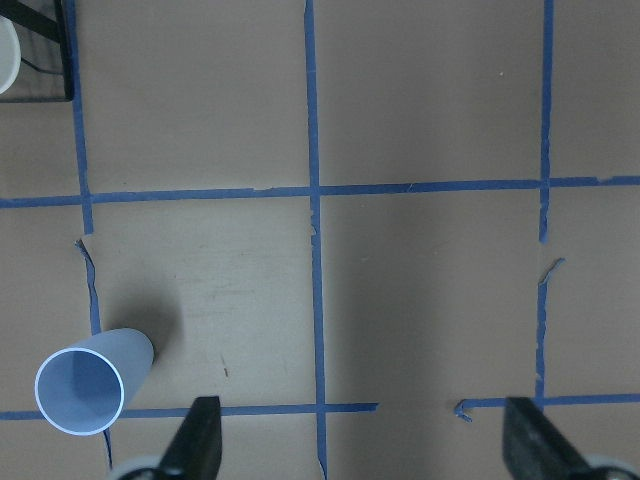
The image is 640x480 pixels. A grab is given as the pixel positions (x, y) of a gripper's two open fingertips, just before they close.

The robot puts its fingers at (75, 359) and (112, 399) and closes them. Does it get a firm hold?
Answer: No

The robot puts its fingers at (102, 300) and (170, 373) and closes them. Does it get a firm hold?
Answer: No

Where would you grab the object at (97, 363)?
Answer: [[59, 343], [127, 414]]

